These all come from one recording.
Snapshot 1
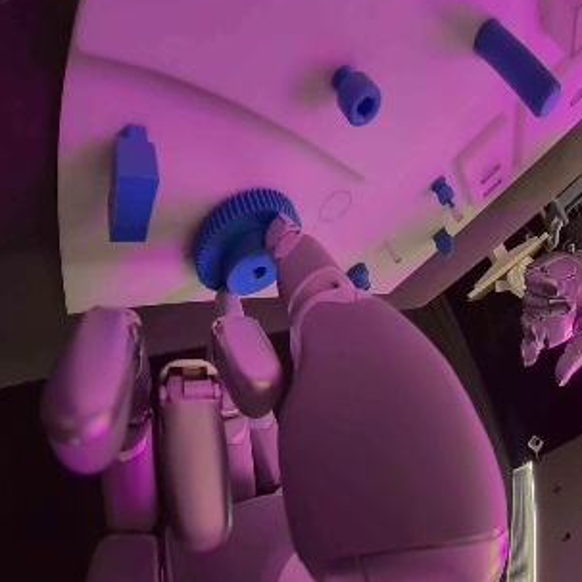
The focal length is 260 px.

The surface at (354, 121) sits 78 mm from the camera.
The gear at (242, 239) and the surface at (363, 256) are 149 mm apart.
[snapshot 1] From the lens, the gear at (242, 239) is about 121 mm away.
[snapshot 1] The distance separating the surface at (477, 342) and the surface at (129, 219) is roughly 2876 mm.
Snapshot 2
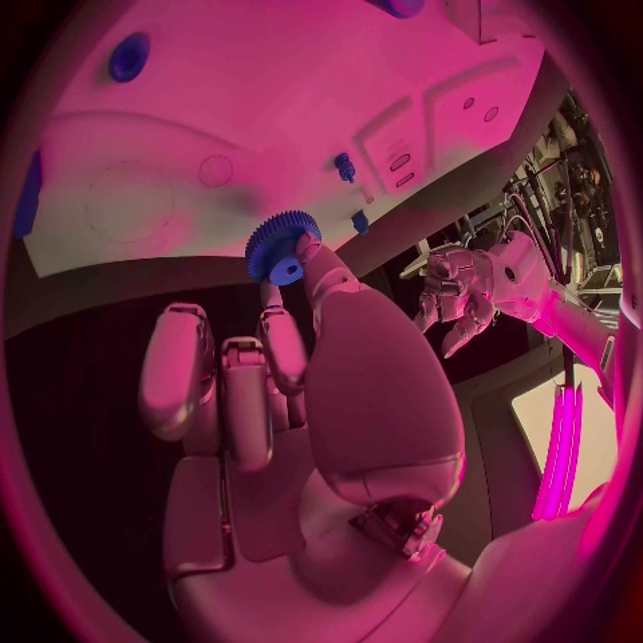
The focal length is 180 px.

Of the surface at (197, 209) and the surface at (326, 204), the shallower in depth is the surface at (197, 209).
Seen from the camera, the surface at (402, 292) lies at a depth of 2451 mm.
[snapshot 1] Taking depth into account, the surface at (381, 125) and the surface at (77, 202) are 128 mm apart.
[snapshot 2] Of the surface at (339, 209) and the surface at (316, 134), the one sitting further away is the surface at (339, 209).
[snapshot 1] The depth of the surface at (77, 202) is 78 mm.
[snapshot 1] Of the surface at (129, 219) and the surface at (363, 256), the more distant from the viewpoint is the surface at (363, 256).
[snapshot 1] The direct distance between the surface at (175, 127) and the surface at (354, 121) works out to 60 mm.
